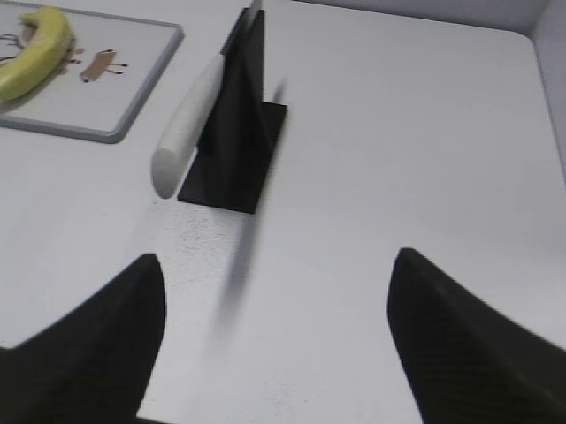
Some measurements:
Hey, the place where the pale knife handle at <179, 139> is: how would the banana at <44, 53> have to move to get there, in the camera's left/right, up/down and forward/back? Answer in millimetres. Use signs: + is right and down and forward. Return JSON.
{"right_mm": 207, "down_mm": 126, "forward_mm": -226}
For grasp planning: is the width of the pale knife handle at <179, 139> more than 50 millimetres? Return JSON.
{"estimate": false}
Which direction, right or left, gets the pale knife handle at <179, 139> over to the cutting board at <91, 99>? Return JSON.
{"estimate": "left"}
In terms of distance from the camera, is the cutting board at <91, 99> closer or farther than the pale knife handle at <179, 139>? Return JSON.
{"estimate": "farther"}
